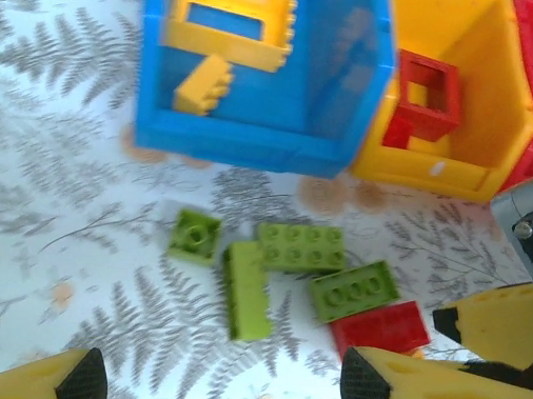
* **fingertip approach distance the large blue plastic bin seen at 299,119 (millimetres):** 284
* **measured fingertip distance to the yellow bin seen at 456,21 (millimetres):** 408
* **fingertip distance (the red lego seen at 393,327) (millimetres):** 234
* **side offset from the fingertips to the large blue plastic bin seen at 299,119 (millimetres):** 70 right
